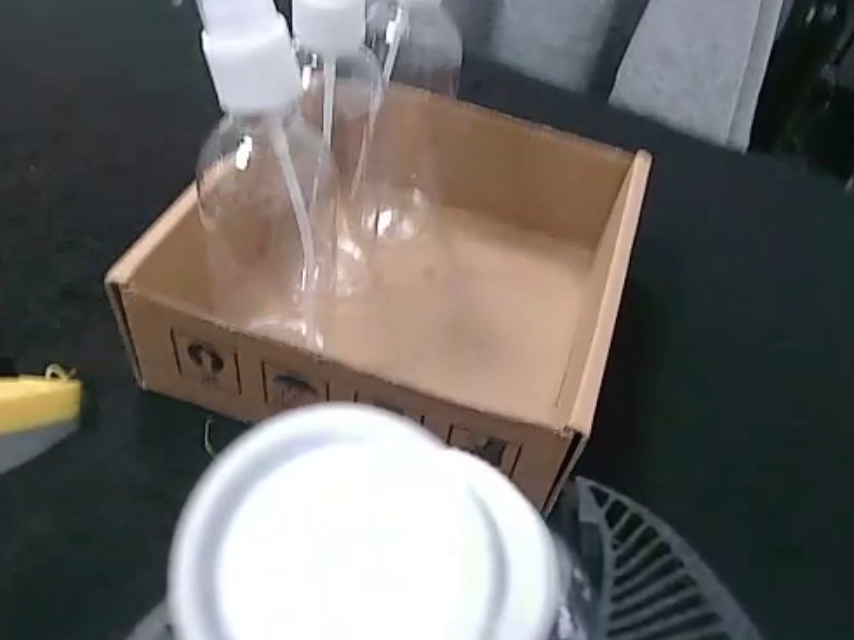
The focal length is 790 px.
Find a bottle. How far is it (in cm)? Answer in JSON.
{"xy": [266, 178], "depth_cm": 23.0}
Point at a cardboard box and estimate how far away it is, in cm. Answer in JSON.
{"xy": [491, 357], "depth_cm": 30.9}
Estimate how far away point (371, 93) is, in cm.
27.5
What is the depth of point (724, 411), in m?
0.309
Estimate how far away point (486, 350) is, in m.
0.311
